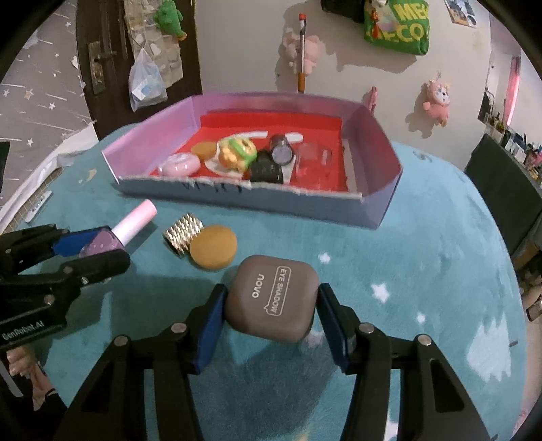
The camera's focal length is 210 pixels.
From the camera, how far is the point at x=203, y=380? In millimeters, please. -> The range from the camera to the point at x=203, y=380 is 104 mm.
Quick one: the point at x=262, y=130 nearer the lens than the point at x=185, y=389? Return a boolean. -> False
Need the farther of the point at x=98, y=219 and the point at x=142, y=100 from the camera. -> In terms of distance to the camera, between the point at x=98, y=219 and the point at x=142, y=100 the larger belongs to the point at x=142, y=100.
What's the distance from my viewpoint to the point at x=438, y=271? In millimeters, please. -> Measured from the camera, the point at x=438, y=271 is 146 mm away.
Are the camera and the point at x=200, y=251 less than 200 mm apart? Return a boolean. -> True
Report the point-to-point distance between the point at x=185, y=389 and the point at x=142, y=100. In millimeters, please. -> The real-world distance between the point at x=185, y=389 and the point at x=142, y=100 is approximately 1033 mm.
